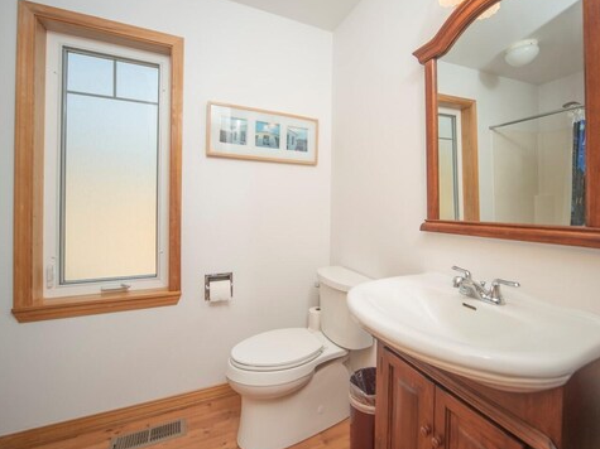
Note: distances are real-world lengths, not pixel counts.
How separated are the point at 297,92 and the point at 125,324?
5.65 ft

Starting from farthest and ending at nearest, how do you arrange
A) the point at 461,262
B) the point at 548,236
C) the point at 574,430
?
the point at 461,262 > the point at 548,236 > the point at 574,430

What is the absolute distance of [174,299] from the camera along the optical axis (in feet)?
5.68

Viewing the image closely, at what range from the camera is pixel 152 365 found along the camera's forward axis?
1731mm

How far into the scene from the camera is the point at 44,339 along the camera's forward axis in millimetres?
1590

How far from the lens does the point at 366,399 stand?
1.20 m

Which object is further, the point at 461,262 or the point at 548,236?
the point at 461,262

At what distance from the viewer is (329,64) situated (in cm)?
194

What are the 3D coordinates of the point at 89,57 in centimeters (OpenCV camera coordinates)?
(-114, -94, 169)

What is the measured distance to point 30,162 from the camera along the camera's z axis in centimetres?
151

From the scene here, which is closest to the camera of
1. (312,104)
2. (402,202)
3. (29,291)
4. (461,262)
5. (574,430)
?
(574,430)

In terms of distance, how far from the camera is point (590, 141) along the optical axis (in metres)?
0.60

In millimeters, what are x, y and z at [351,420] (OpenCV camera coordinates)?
(251, 875, 1256)

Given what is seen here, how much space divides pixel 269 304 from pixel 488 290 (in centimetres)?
138

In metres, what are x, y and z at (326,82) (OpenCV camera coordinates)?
(0.22, -1.03, 1.94)

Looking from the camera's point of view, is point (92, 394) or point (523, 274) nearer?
point (523, 274)

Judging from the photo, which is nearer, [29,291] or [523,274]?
[523,274]

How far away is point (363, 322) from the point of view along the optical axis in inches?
28.4

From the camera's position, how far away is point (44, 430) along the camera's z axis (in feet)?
5.24

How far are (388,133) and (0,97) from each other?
1827mm

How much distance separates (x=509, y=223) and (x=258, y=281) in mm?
1461

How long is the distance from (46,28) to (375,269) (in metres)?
2.12

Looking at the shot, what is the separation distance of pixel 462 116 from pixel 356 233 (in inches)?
34.5
